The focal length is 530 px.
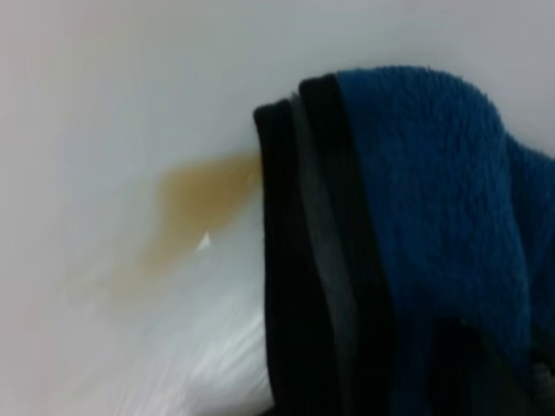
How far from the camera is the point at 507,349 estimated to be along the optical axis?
10.7 cm

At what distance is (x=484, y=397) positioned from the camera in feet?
0.30

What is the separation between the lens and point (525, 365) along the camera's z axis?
0.363ft

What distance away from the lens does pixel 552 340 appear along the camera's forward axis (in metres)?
0.11

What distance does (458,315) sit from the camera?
0.11 metres

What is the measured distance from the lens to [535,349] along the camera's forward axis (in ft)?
0.36

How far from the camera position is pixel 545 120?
0.513 feet

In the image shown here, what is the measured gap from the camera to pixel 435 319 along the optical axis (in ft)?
0.37
